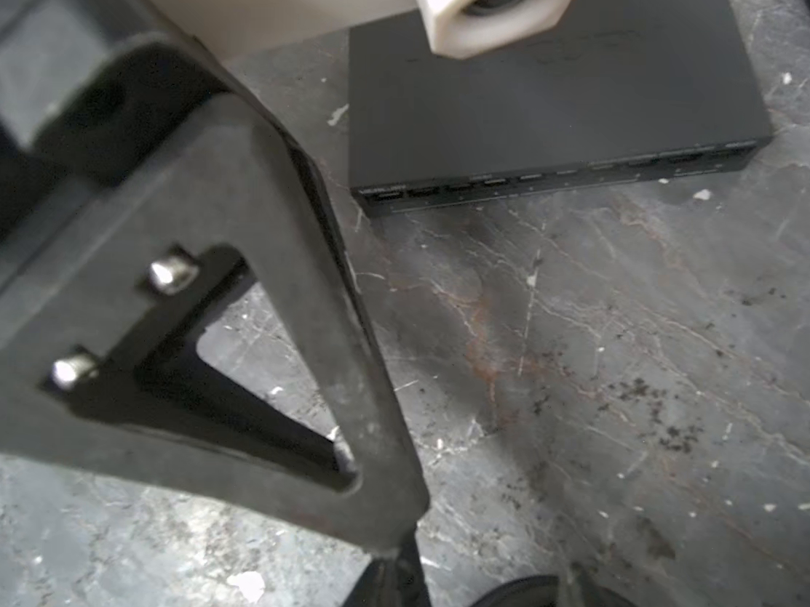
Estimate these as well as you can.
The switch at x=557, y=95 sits 6.5 inches from the gripper's fingertips.
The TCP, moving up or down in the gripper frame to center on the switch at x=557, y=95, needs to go 2.7 inches up.
